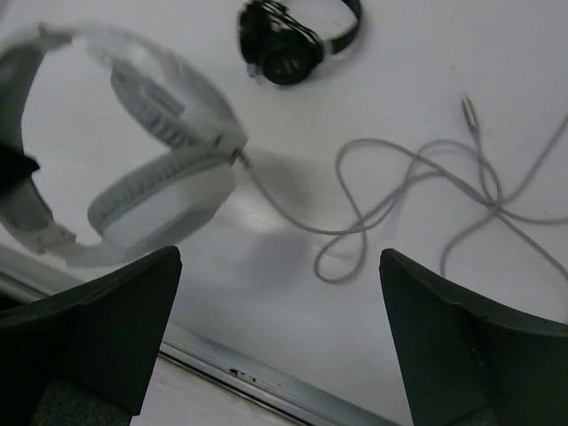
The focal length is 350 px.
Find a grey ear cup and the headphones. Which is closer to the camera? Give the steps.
Grey ear cup: at (151, 177), depth ~ 24.3 cm
Headphones: at (280, 48), depth ~ 42.1 cm
Compare the depths: 24.3 < 42.1
Closer: grey ear cup
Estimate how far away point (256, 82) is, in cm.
48.9
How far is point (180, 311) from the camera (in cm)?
43.8
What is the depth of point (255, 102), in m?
0.481
